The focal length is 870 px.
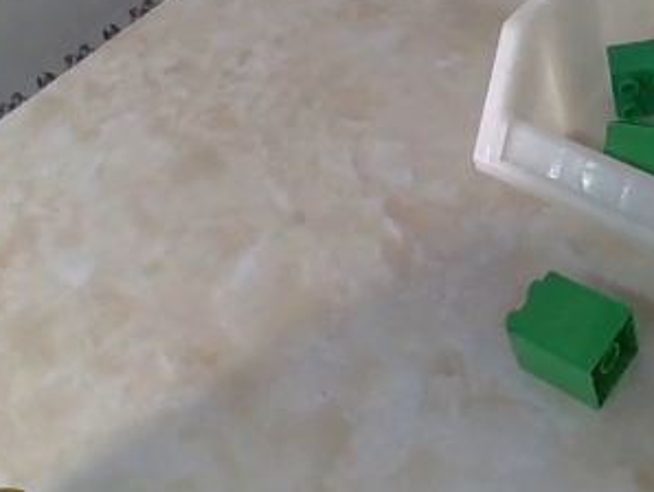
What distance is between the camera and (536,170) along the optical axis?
0.36m

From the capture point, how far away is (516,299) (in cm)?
37.2

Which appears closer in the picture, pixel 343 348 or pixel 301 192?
pixel 343 348

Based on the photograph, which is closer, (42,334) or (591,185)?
(591,185)

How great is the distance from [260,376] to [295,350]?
19 mm

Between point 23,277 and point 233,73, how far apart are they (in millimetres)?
167

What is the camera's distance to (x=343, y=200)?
1.456 feet

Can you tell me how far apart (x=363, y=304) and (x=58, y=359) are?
0.15 metres

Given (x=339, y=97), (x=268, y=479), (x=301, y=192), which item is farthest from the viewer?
(x=339, y=97)

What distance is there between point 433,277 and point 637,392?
0.11m

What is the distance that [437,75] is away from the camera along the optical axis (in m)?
0.47

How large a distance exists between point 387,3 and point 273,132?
115mm

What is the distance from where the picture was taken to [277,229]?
0.45 m

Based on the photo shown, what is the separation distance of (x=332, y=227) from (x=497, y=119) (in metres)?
0.10

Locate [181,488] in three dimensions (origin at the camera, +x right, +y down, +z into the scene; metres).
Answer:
(-0.059, 0.101, 0.378)

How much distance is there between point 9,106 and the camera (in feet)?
2.19

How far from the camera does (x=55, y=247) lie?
0.50 m

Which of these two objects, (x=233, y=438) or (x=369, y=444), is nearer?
(x=369, y=444)

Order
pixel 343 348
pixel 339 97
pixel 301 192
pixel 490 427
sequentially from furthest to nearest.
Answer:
pixel 339 97, pixel 301 192, pixel 343 348, pixel 490 427

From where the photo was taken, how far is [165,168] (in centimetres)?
50.7

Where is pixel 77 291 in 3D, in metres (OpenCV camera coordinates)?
(-0.126, 0.023, 0.470)

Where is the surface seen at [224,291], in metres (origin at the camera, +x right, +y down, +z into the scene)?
(-0.048, 0.022, 0.435)

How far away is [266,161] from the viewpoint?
480 millimetres
